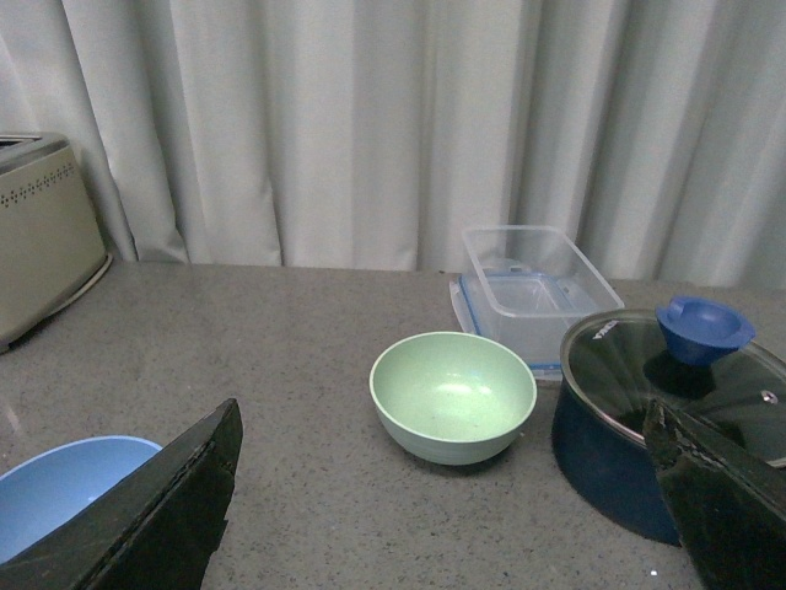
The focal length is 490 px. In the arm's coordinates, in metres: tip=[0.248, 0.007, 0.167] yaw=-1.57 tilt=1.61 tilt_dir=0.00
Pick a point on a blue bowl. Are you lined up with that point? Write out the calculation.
Blue bowl: pixel (53, 486)
Where the gripper would land if it went straight down: below the image
Error right in the image ≈ -0.248 m
Error up in the image ≈ 0.159 m
Image right, in the arm's axes = (cos(yaw), sin(yaw)) = (cos(-1.57), sin(-1.57)) = (0.001, -1.000)
Image up, in the arm's axes = (-sin(yaw), cos(yaw)) = (1.000, 0.001)
Move = error right × image right + error up × image up = -0.248 × (0.001, -1.000) + 0.159 × (1.000, 0.001) = (0.159, 0.248) m
Target = tip + move = (0.248, 0.007) + (0.159, 0.248) = (0.407, 0.255) m
Distance to move = √(0.159² + 0.248²) = 0.295 m
Lined up (within 0.02 m)? 0.295 ≥ 0.02, so no
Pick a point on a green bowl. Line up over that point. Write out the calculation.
Green bowl: pixel (455, 393)
Where the gripper would land if it went straight down: below the image
Error right in the image ≈ 0.044 m
Error up in the image ≈ 0.280 m
Image right, in the arm's axes = (cos(yaw), sin(yaw)) = (cos(-1.57), sin(-1.57)) = (0.001, -1.000)
Image up, in the arm's axes = (-sin(yaw), cos(yaw)) = (1.000, 0.001)
Move = error right × image right + error up × image up = 0.044 × (0.001, -1.000) + 0.280 × (1.000, 0.001) = (0.280, -0.044) m
Target = tip + move = (0.248, 0.007) + (0.280, -0.044) = (0.528, -0.037) m
Distance to move = √(0.280² + (-0.044)²) = 0.283 m
Lined up to begin with (within 0.02 m)? 0.283 ≥ 0.02, so no
